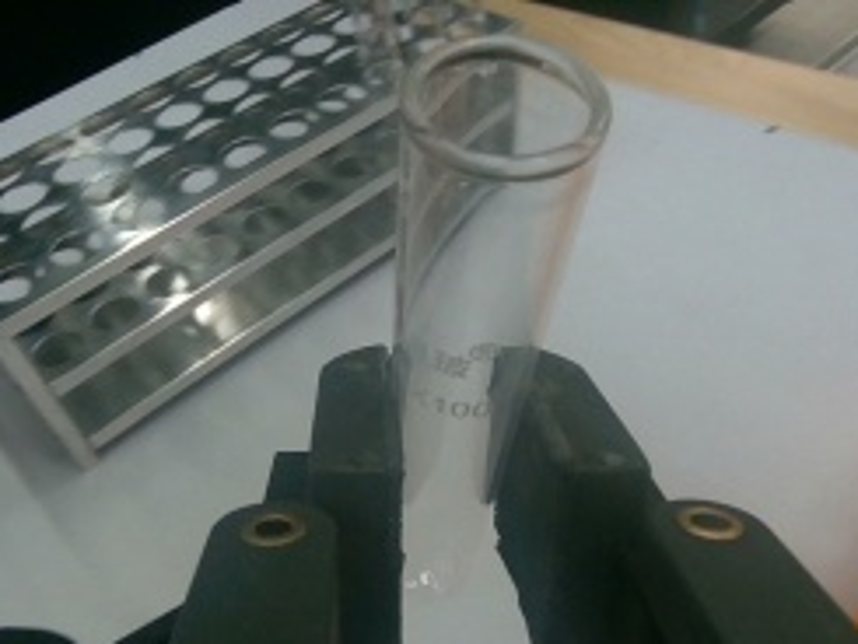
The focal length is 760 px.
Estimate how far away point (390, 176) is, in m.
0.314
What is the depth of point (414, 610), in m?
0.233
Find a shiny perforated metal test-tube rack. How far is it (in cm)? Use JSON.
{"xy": [173, 222], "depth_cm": 25.9}
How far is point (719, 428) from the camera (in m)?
0.258
